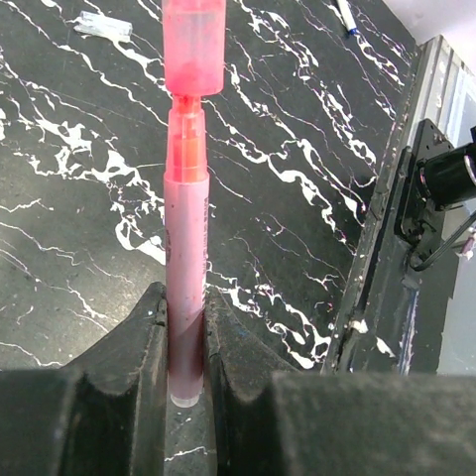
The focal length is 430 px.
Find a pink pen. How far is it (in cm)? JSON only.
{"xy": [183, 183], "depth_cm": 9.9}
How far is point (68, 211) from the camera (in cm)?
28.5
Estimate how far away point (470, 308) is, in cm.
51.7
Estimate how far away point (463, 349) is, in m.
0.487
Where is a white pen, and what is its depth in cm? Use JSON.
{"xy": [347, 22], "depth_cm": 52.8}
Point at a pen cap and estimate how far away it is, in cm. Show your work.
Location: (192, 39)
Endpoints: (165, 48), (223, 48)
Span in the image = 223 − 165 = 58 px
Physical span ≈ 1.2 cm
Depth = focal length × physical span / span in the image = 430 × 1.2 / 58 = 8.9 cm
